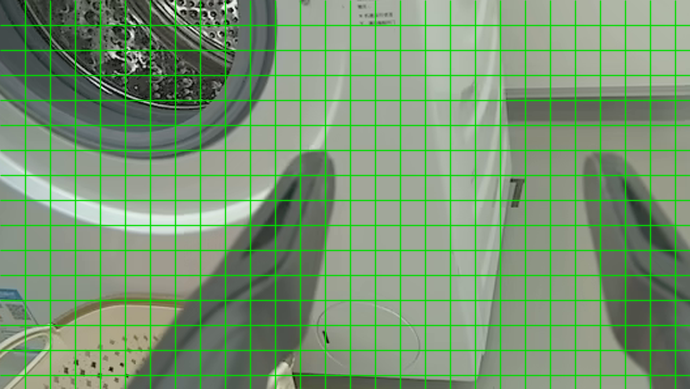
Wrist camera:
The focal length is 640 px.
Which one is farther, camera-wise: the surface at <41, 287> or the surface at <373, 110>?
The surface at <41, 287>
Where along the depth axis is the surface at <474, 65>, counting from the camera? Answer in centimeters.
Around 66.8 cm
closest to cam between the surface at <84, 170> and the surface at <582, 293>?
The surface at <84, 170>
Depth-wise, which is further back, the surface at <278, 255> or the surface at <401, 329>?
The surface at <401, 329>
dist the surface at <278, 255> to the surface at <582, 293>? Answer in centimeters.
Around 75.0 cm
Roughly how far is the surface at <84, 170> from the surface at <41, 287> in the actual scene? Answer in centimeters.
Around 16.6 cm
